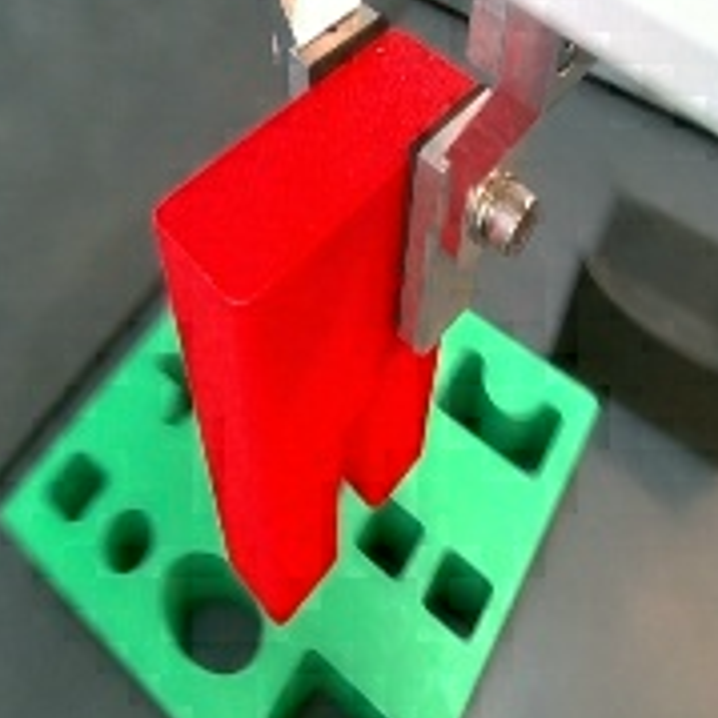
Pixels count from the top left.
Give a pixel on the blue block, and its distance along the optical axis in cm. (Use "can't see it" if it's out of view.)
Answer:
can't see it
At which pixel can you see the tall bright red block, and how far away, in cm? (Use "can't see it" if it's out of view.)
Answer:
(290,314), 11.5 cm
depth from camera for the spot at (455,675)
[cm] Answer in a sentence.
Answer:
The distance from the camera to the spot at (455,675) is 27.9 cm.
